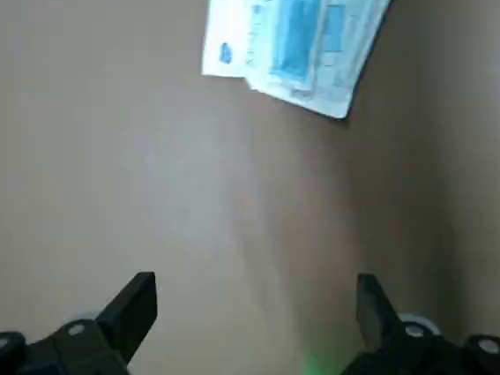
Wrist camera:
Along the gripper's pointing direction, how far is the fingertip plane from the packet at x=297, y=30?
Roughly 0.303 metres ahead of the tips.
Does the hand have to go higher or lower in its camera image to point at the packet at x=297, y=30?
Up, in the camera frame.
How far do the fingertips need to slide left or right to match up with the packet at x=297, y=30?
From here, 0.030 metres right.
